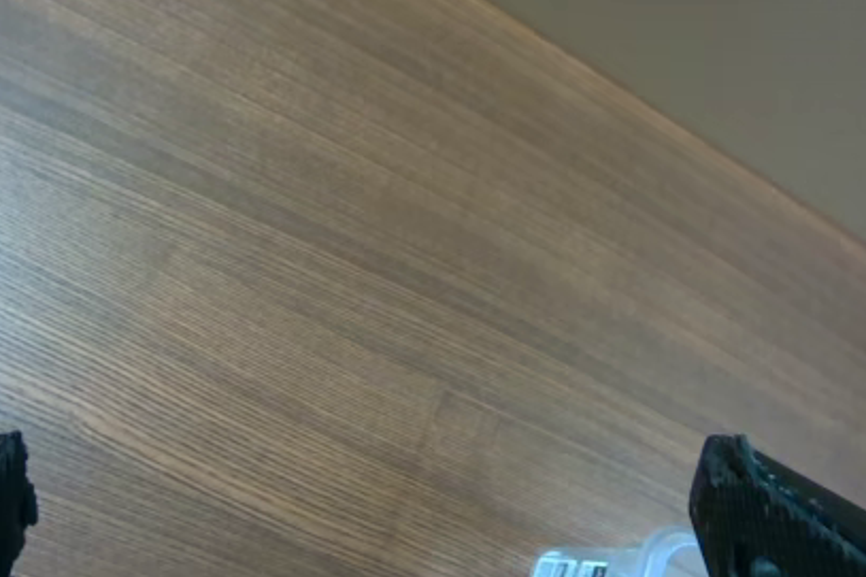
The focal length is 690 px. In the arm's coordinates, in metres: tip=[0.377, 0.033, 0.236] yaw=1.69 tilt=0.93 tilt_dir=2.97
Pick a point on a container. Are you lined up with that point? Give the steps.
Container: pixel (650, 575)
Going straight down, the gripper lands at: (160, 508)
Error right in the image: about 0.184 m
Error up in the image: about -0.024 m
Image right, in the arm's axes = (cos(yaw), sin(yaw)) = (cos(1.69), sin(1.69)) = (-0.119, 0.993)
Image up, in the arm's axes = (-sin(yaw), cos(yaw)) = (-0.993, -0.119)
Move = error right * image right + error up * image up = 0.184 * (-0.119, 0.993) + (-0.024) * (-0.993, -0.119) = (0.002, 0.186) m
New position = tip + move = (0.377, 0.033) + (0.002, 0.186) = (0.379, 0.219) m
Distance to move = sqrt(0.002^2 + 0.186^2) = 0.186 m
Lined up (within 0.02 m)? 0.186 >= 0.02, so no
